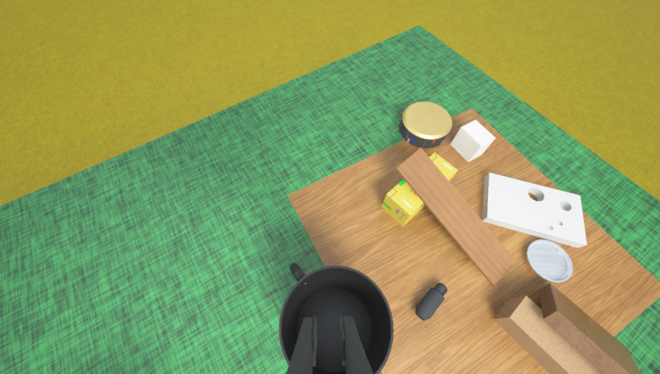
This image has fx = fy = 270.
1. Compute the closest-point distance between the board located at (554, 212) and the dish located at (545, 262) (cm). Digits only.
0.6
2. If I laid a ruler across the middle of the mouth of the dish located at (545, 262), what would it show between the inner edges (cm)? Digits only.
5.4
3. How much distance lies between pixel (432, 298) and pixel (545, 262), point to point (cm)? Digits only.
18.1
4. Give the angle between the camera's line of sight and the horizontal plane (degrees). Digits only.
61
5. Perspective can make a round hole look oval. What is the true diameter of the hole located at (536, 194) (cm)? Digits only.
2.4
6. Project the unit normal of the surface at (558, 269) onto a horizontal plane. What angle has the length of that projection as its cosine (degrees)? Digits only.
90
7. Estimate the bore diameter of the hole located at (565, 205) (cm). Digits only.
1.7
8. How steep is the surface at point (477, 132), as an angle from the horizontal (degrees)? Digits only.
0
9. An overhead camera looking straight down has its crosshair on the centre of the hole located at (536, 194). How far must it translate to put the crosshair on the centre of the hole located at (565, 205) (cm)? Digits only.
4.1
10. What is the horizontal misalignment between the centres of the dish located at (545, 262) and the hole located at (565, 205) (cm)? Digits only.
9.3
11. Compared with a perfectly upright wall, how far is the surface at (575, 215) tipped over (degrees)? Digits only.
90
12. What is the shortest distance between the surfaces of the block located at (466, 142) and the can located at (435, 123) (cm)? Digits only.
1.2
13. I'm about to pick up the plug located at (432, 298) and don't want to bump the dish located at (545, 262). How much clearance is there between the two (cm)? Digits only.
12.6
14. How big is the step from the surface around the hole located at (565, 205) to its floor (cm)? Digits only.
1.2
